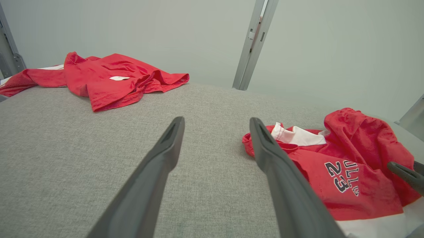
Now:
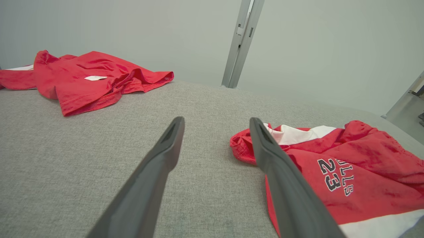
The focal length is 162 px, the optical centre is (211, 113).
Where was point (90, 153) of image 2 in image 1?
[118, 145]
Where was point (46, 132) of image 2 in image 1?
[78, 125]
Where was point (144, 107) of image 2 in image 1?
[164, 106]
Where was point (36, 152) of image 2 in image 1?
[71, 142]
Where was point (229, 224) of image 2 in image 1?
[244, 212]
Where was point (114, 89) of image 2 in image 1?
[137, 88]
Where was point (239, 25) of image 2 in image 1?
[251, 29]
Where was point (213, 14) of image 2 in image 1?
[226, 19]
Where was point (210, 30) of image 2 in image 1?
[222, 34]
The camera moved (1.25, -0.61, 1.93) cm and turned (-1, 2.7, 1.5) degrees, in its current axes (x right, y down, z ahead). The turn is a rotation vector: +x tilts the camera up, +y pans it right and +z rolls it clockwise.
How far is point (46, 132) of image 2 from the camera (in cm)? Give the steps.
Match in image 1: (78, 125)
Lens distortion: too large to triangulate
Depth by eye ≈ 20.4 cm
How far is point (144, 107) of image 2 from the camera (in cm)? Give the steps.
Match in image 1: (164, 106)
Lens distortion: small
With the camera's turn undone = (164, 106) rotated by (1, -2.7, -1.5) degrees = (155, 104)
Disparity in x = 155 - 144 = 11 px
Pixels from centre = 155 - 211 = -56 px
Depth = (focal length · move right - pixels from centre · move ahead) / disparity = (162 · 1.25 - (-56) · 1.93) / 11 = (202.5 - (-108.08)) / 11 = 310.58 / 11 = 28.2 cm
